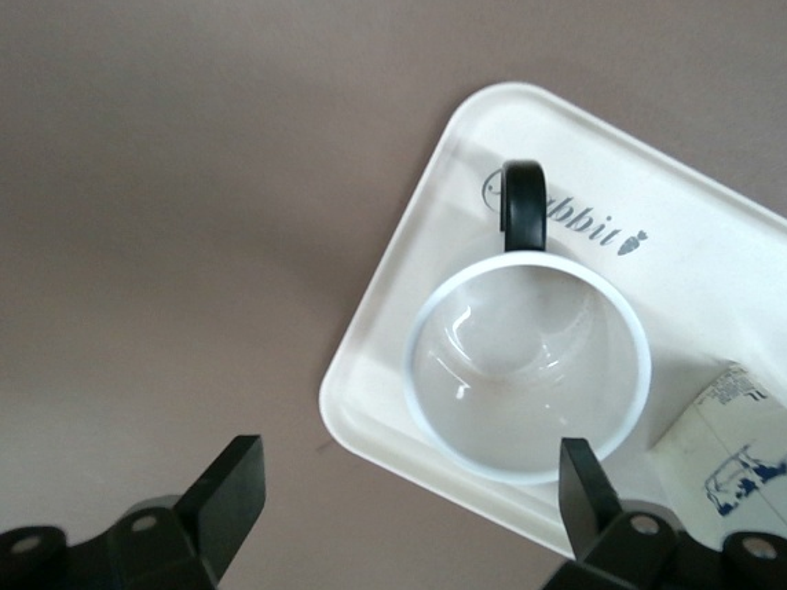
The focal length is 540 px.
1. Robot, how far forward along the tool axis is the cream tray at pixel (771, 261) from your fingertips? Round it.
Around 11 cm.
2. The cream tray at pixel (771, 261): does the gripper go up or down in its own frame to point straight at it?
Up.
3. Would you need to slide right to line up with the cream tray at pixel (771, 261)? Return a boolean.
True
